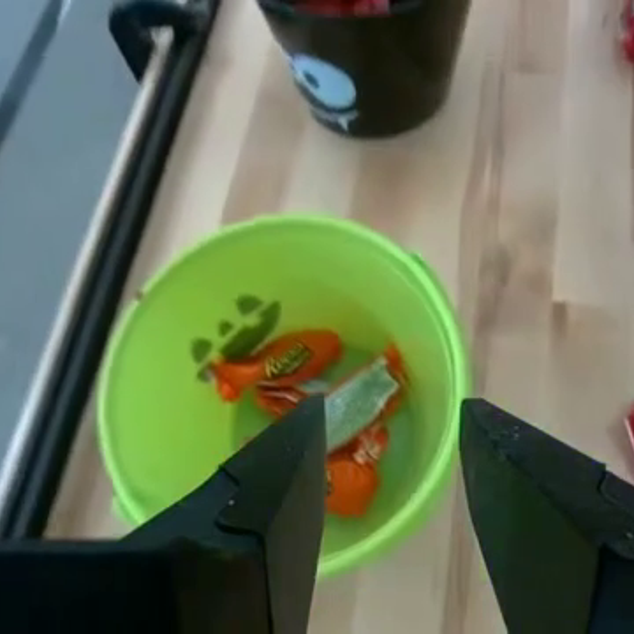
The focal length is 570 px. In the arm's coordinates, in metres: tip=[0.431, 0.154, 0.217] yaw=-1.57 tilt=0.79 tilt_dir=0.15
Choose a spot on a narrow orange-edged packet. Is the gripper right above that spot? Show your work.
Narrow orange-edged packet: pixel (296, 358)
Spot straight below the gripper: (416, 494)
Gap right in the picture ≈ -0.065 m
Gap up in the picture ≈ 0.086 m
Picture right, in the arm's axes = (cos(yaw), sin(yaw)) = (cos(-1.57), sin(-1.57)) = (0.001, -1.000)
Picture up, in the arm's axes = (-sin(yaw), cos(yaw)) = (1.000, 0.001)
Move = gap right × picture right + gap up × picture up = -0.065 × (0.001, -1.000) + 0.086 × (1.000, 0.001) = (0.086, 0.065) m
New position = tip + move = (0.431, 0.154) + (0.086, 0.065) = (0.517, 0.219) m
Length of the move = √(0.086² + 0.065²) = 0.108 m
Lined up (within 0.02 m)? 0.108 ≥ 0.02, so no
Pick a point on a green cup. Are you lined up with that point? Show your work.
Green cup: pixel (289, 273)
Spot straight below the gripper: (416, 494)
Gap right in the picture ≈ -0.058 m
Gap up in the picture ≈ 0.112 m
Picture right, in the arm's axes = (cos(yaw), sin(yaw)) = (cos(-1.57), sin(-1.57)) = (0.001, -1.000)
Picture up, in the arm's axes = (-sin(yaw), cos(yaw)) = (1.000, 0.001)
Move = gap right × picture right + gap up × picture up = -0.058 × (0.001, -1.000) + 0.112 × (1.000, 0.001) = (0.112, 0.058) m
New position = tip + move = (0.431, 0.154) + (0.112, 0.058) = (0.543, 0.212) m
Length of the move = √(0.112² + 0.058²) = 0.126 m
Lined up (within 0.02 m)? 0.126 ≥ 0.02, so no
